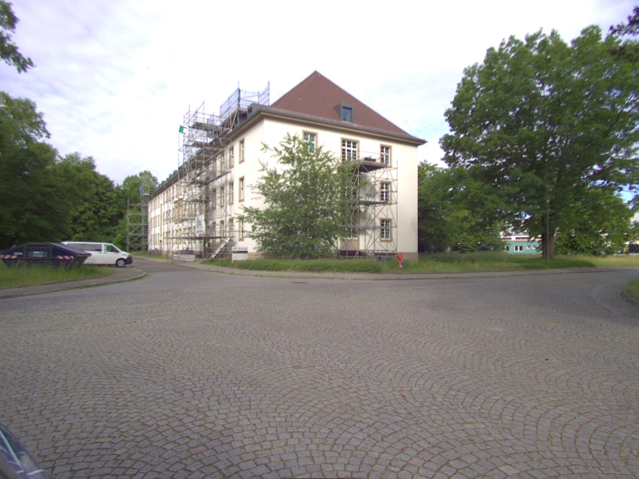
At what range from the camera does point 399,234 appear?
38923mm

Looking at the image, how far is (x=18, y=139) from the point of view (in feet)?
178

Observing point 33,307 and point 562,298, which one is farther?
point 562,298

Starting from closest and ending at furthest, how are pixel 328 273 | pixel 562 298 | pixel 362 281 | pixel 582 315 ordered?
pixel 582 315
pixel 562 298
pixel 362 281
pixel 328 273

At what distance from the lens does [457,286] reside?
1537 centimetres

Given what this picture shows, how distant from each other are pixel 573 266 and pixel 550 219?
4.13 meters

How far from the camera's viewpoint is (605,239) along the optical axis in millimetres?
51972

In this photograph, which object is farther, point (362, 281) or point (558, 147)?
point (558, 147)

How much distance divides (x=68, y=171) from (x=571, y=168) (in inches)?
2248

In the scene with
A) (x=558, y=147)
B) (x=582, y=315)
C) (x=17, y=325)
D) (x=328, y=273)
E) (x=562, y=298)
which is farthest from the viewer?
(x=558, y=147)

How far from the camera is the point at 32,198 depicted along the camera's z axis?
43.7 metres

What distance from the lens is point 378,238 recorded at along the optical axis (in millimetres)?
37609

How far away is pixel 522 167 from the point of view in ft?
97.4

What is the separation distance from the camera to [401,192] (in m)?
39.2

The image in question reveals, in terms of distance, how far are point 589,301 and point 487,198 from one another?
20.2 meters

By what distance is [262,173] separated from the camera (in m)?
32.1

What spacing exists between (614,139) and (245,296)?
2667 cm

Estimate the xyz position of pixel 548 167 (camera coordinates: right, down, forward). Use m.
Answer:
(16.78, -5.15, 29.14)

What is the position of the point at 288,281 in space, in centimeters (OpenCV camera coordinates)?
(-139, 182, 1777)

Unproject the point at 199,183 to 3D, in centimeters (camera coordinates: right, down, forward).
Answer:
(-1338, -610, 4444)

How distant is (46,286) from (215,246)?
2777cm

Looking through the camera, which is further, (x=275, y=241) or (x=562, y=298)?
(x=275, y=241)

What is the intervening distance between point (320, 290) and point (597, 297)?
29.3ft
